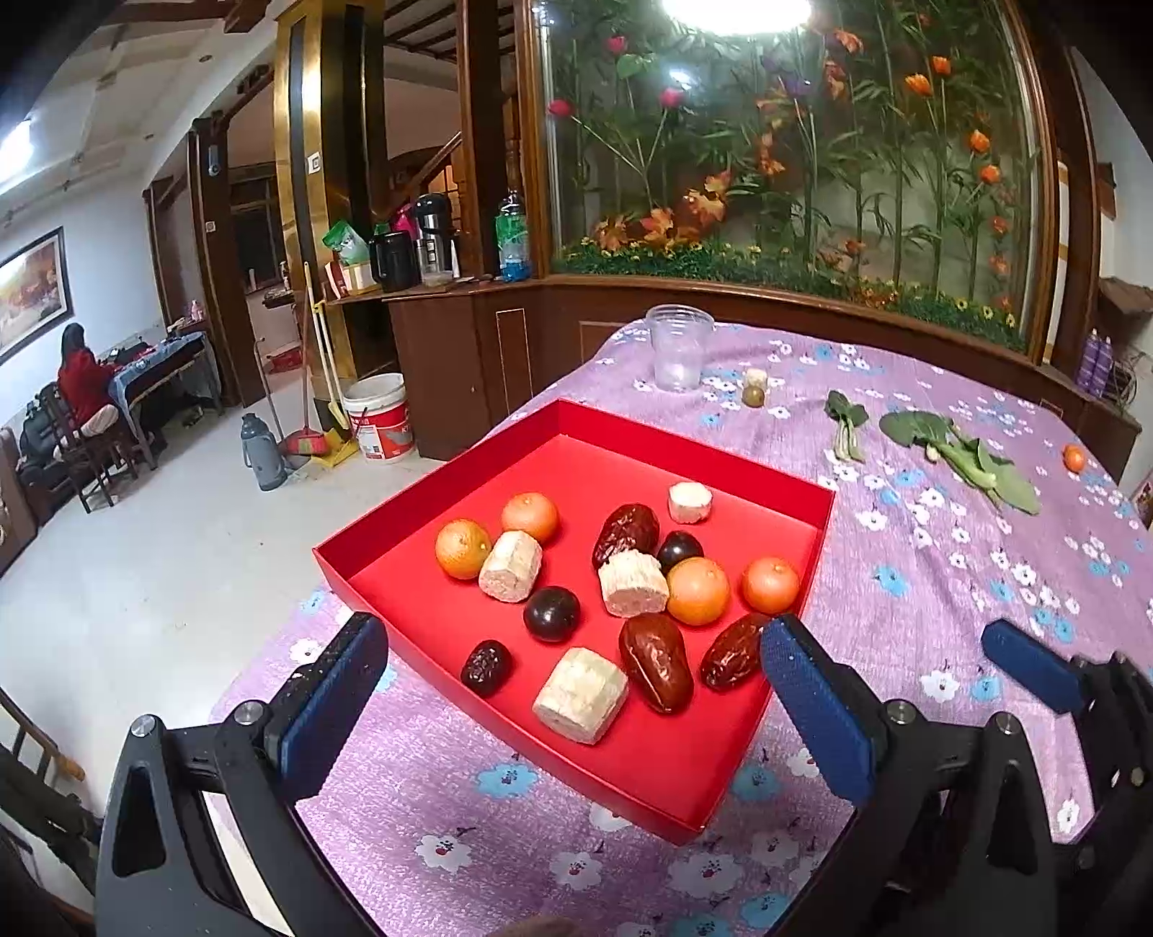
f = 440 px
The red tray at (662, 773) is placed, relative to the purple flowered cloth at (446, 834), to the right in this shot.
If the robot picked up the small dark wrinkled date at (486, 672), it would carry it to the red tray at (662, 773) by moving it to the right in the frame.
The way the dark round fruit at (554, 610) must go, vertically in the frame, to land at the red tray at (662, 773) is down.
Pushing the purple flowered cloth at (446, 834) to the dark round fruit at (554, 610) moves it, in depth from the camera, farther
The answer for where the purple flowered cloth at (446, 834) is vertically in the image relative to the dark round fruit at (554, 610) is down.
